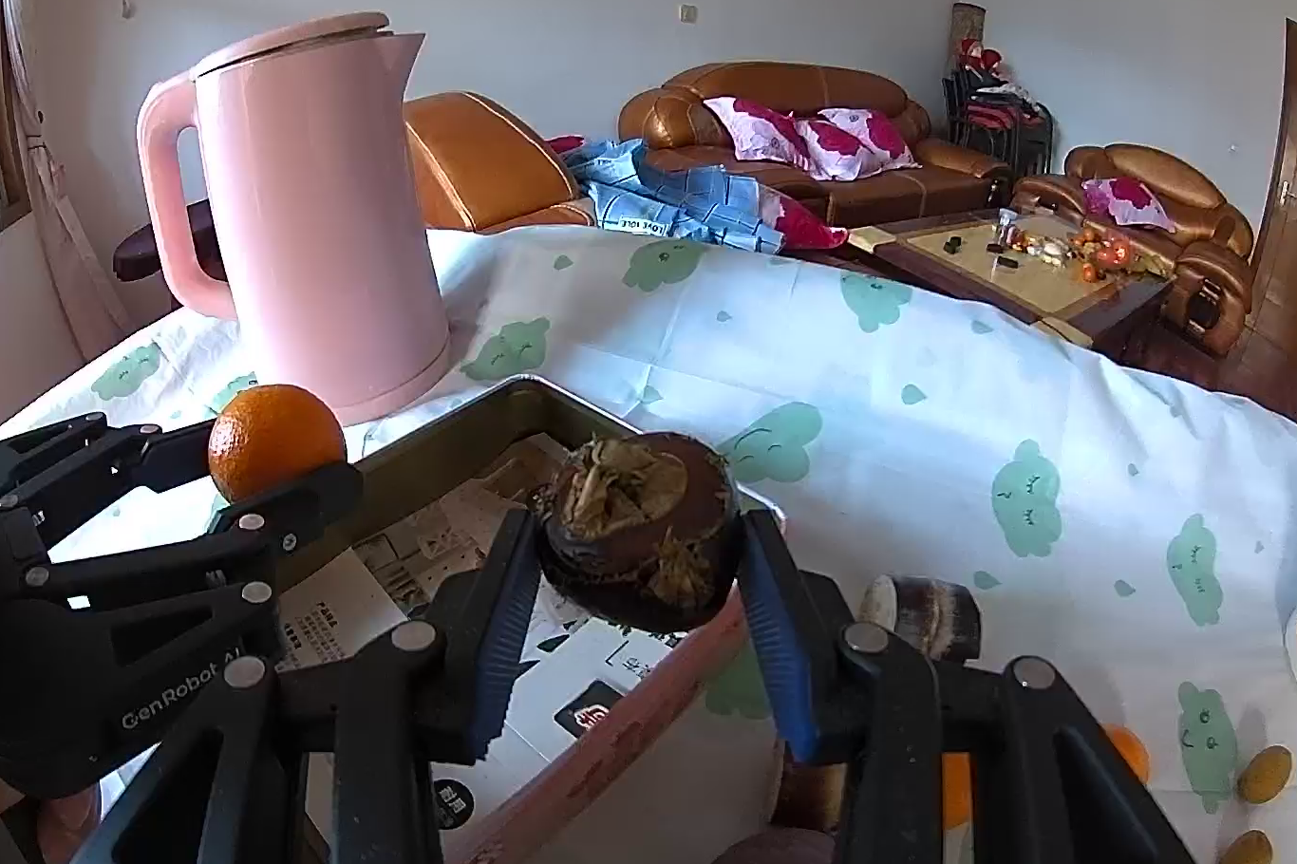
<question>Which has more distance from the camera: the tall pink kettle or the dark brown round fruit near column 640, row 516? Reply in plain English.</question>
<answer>The tall pink kettle is the more distant one.</answer>
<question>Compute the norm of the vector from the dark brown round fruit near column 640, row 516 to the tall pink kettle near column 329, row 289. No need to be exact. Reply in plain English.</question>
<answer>I get 10 in.</answer>
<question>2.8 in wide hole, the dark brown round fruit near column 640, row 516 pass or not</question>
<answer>yes</answer>
